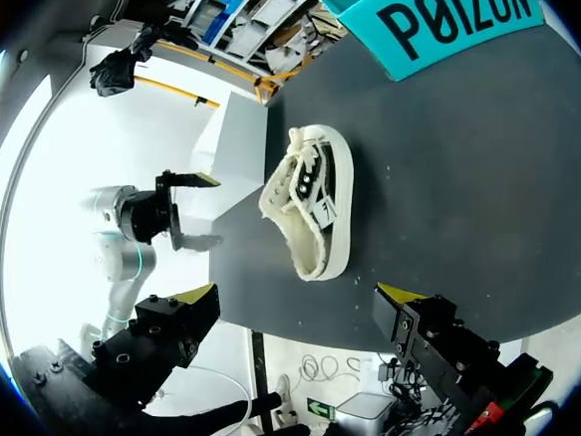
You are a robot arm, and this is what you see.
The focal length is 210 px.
camera to the point at (166, 219) longer than camera to the point at (297, 38)? Answer yes or no.

no

depth check: the point at (341, 199) beyond the point at (417, 202)? Answer yes or no.

yes

Along the viewing direction, how far away is the point at (277, 352)?

146.0 centimetres

how far away is the point at (159, 64) from the camera in this shot

138.5 centimetres

What's the depth of the point at (418, 185) in this frame?

22.8 centimetres

How far apart are the point at (297, 38) and the point at (341, 199) in real space, point to point?

221.5 centimetres

